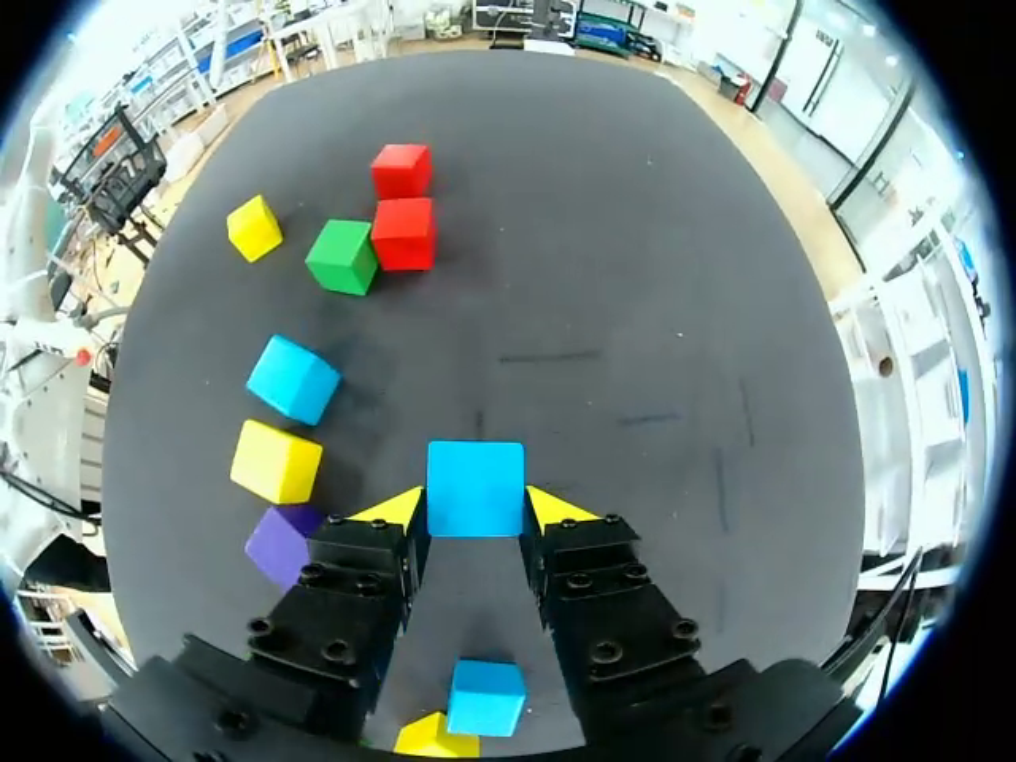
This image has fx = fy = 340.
Operator: Trimming one side off the image so that the green cube at (340, 261) stays in, which side goes, the left or right? Answer in JSON.
Robot: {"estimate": "right"}
Operator: If the camera were level and pointing due south, would the green cube at (340, 261) be toward the east or west? Answer in JSON.
Robot: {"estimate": "east"}
Operator: Would the green cube at (340, 261) need a longer hook than the blue cube at (473, 477) to pull it in to the camera? Answer in JSON.
Robot: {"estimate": "yes"}
Operator: If some code reports x(the blue cube at (473, 477)) < x(the yellow cube at (277, 461)) for this photo, which way across the image, left or right, does its x-axis run? Answer in JSON.
Robot: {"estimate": "left"}
